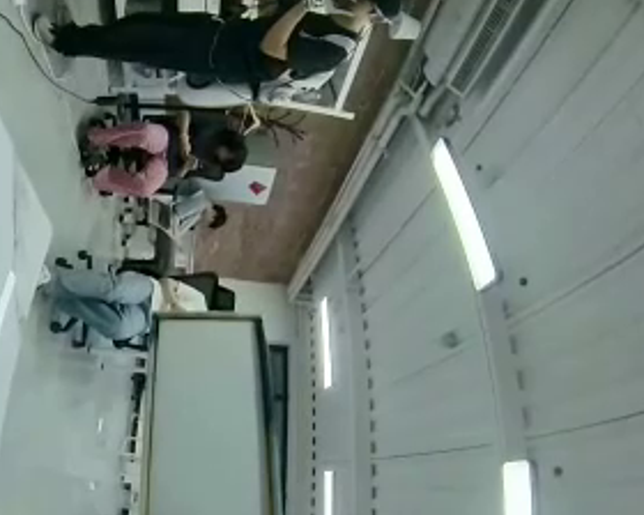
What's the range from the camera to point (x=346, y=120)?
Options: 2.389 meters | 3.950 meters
3.950 meters
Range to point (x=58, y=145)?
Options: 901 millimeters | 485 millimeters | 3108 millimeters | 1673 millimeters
1673 millimeters
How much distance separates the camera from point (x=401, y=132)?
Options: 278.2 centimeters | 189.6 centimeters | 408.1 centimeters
408.1 centimeters
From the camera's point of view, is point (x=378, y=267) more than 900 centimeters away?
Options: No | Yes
No
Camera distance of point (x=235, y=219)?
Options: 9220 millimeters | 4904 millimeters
4904 millimeters
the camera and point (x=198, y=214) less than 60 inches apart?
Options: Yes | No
No
